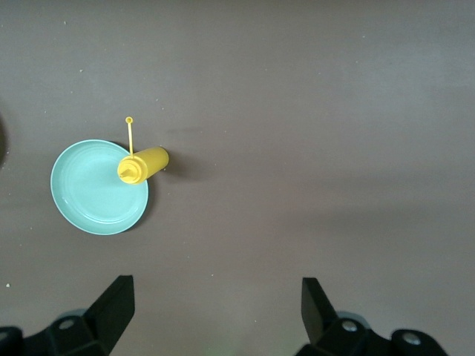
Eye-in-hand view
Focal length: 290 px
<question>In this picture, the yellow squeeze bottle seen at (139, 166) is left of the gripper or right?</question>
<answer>left</answer>
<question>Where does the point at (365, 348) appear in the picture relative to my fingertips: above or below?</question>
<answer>below</answer>
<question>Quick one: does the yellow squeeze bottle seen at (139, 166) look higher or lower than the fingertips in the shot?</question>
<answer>higher</answer>
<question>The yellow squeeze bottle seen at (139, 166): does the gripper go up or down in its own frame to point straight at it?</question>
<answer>up</answer>
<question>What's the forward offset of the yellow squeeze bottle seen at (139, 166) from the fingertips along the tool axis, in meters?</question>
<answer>0.286</answer>
